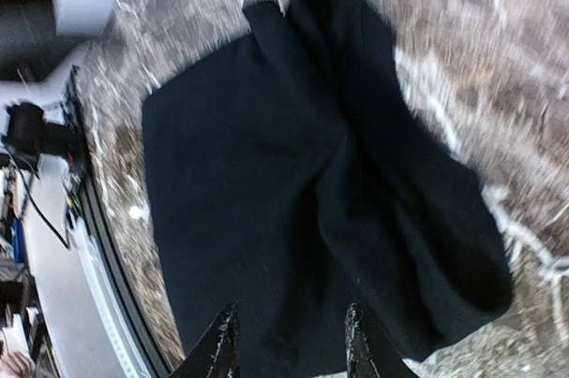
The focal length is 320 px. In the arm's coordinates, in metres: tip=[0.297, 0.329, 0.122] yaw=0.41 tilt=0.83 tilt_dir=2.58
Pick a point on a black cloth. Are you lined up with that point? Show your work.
Black cloth: at (305, 199)
Going straight down, the gripper lands at: (366, 279)
Offset right in the image ≈ -0.032 m
Offset up in the image ≈ 0.043 m
Image right, in the arm's axes = (cos(yaw), sin(yaw)) = (cos(0.41), sin(0.41)) = (0.917, 0.399)
Image up, in the arm's axes = (-sin(yaw), cos(yaw)) = (-0.399, 0.917)
Move = offset right * image right + offset up * image up = -0.032 * (0.917, 0.399) + 0.043 * (-0.399, 0.917) = (-0.047, 0.027) m
New position = tip + move = (0.297, 0.329) + (-0.047, 0.027) = (0.250, 0.356) m
Distance to move = sqrt((-0.047)^2 + 0.027^2) = 0.054 m
Lined up (within 0.02 m)? 0.054 >= 0.02, so no
